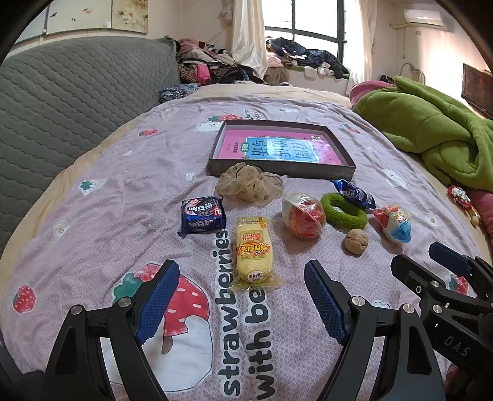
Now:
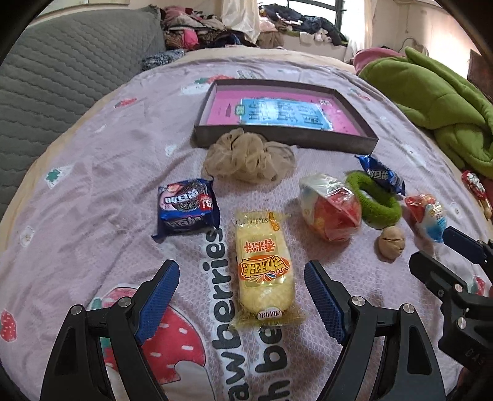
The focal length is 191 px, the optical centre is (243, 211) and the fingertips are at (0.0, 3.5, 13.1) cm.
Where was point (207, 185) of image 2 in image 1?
[218, 200]
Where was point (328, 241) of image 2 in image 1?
[300, 237]
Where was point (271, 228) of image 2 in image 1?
[260, 226]
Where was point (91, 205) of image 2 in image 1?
[125, 211]
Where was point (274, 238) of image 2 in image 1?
[261, 232]
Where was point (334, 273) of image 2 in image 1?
[305, 259]
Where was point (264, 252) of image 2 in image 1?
[254, 240]
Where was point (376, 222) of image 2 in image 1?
[344, 228]
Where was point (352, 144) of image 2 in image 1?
[333, 172]
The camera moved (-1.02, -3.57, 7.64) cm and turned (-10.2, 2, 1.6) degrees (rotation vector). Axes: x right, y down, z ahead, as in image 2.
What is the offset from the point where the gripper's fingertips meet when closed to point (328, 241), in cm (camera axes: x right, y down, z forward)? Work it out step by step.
In image 1: (300, 237)
Lens distortion: small
Without the rotation = (300, 237) rotated by (10.2, -2, -1.6) degrees = (293, 201)
Shift in y = 201 - 241 = -40 px
Pixels from centre = 201 - 211 = -10 px
Depth = (focal length * move down - pixels from centre * move ahead) / shift = (191 * (-3.57) - (-10) * 7.64) / (-40) = (-681.87 - (-76.4)) / (-40) = -605.47 / (-40) = 15.1 cm
Right of the camera: about 7.3 cm
Down from the camera: about 2.6 cm
Offset = (right, down, depth) - fingertips = (7.3, 2.6, 15.1) - (0.0, 3.5, 13.1) = (7.3, -0.9, 2.0) cm
Between the fingers? no
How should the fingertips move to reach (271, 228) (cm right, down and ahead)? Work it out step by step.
In image 1: (260, 226)
Lens distortion: small
Without the rotation = (260, 226) rotated by (10.2, -2, -1.6) degrees = (253, 192)
Shift in y = 192 - 228 = -36 px
Pixels from centre = 192 - 211 = -19 px
Depth = (focal length * move down - pixels from centre * move ahead) / shift = (191 * (-3.57) - (-19) * 7.64) / (-36) = (-681.87 - (-145.16)) / (-36) = -536.71 / (-36) = 14.9 cm
Right of the camera = (x - centre x) * depth / focal length = (271 - 243) * 14.9 / 191 = 2.2 cm
Down from the camera = (y - centre y) * depth / focal length = (228 - 211) * 14.9 / 191 = 1.3 cm
Offset = (right, down, depth) - fingertips = (2.2, 1.3, 14.9) - (0.0, 3.5, 13.1) = (2.2, -2.2, 1.8) cm
Between the fingers? no
